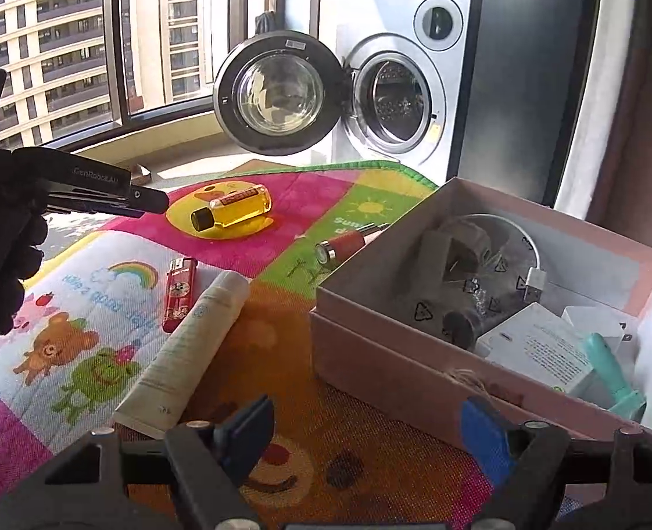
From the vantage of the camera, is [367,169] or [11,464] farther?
[367,169]

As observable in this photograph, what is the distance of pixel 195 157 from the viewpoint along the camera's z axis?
2.106m

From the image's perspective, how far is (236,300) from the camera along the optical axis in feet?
0.955

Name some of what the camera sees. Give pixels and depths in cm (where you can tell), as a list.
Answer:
- white charger [602,324]
- white cable [532,272]
- pink box [399,385]: 21.5 cm
- long white tube [192,344]: 25.6 cm

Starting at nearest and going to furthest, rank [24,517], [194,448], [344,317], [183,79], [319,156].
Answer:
[24,517] < [194,448] < [344,317] < [319,156] < [183,79]

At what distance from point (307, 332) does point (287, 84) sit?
150.6cm

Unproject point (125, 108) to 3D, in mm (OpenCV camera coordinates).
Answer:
(-1004, -785, 1895)

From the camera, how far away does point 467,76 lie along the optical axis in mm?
1180

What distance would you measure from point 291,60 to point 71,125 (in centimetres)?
121.3

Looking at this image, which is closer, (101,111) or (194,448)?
(194,448)

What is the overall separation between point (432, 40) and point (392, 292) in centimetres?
120.6

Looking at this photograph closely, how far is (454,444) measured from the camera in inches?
8.33

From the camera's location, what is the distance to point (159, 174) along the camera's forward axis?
192.4 cm

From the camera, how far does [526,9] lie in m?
0.945

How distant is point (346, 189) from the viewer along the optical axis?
1.570 ft

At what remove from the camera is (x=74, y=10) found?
5.152 feet

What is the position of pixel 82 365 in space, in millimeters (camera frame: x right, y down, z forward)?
(-171, 66, 262)

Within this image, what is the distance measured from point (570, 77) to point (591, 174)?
10.69 inches
